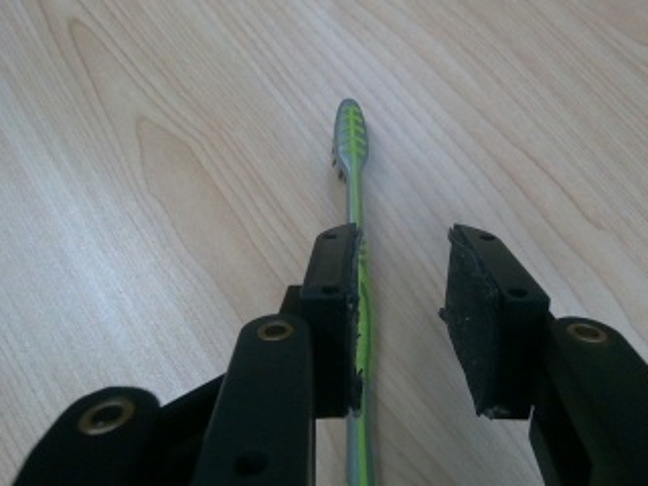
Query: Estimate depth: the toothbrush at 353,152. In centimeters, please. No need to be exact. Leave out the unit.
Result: 16
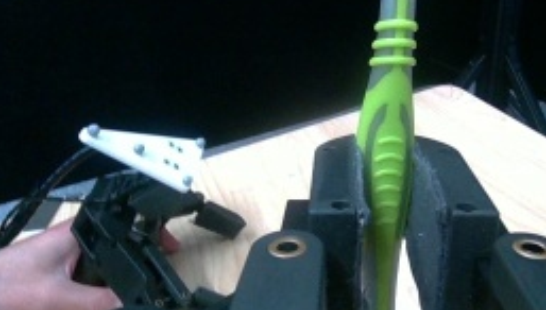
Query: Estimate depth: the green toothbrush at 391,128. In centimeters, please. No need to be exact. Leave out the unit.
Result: 9
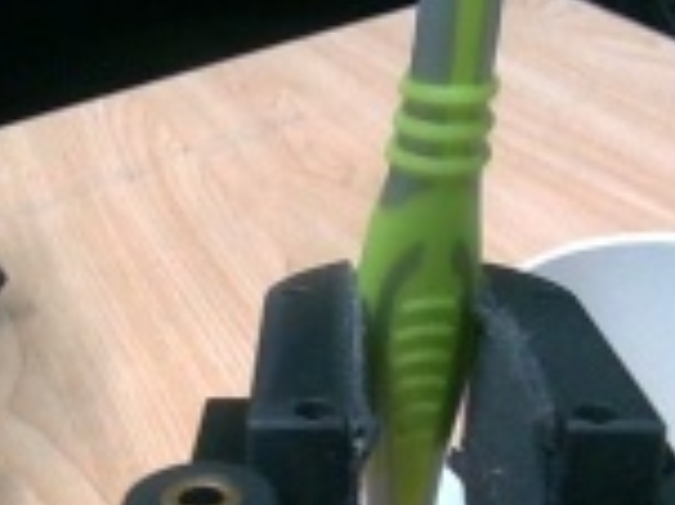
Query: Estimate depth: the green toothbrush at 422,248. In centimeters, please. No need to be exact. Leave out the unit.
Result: 9
